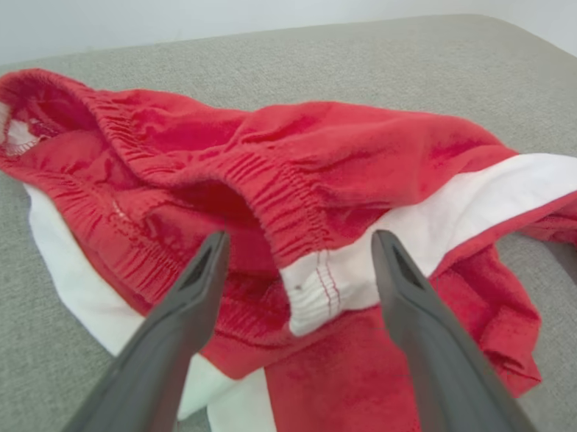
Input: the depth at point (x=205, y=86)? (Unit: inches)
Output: about 10.8 inches
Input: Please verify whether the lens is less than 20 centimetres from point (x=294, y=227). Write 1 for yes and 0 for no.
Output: 1
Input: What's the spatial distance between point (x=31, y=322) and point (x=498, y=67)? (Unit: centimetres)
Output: about 45.2 centimetres
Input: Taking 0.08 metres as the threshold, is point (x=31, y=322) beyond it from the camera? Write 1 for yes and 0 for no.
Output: 1
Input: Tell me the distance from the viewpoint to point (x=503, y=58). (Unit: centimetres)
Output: about 40.2 centimetres
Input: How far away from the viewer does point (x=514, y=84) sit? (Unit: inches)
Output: about 13.8 inches
